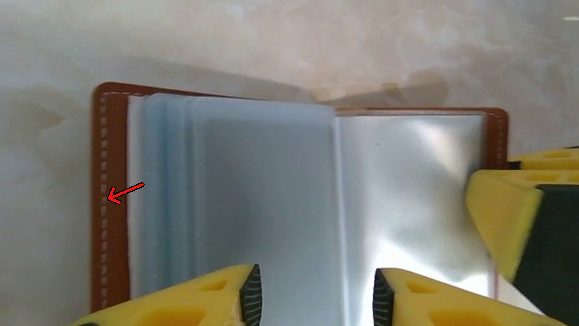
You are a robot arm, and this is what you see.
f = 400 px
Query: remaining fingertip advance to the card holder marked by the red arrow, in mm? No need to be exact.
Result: 27 millimetres
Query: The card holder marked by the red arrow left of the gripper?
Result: yes
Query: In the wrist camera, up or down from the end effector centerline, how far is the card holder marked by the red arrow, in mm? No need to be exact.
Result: 6 millimetres up
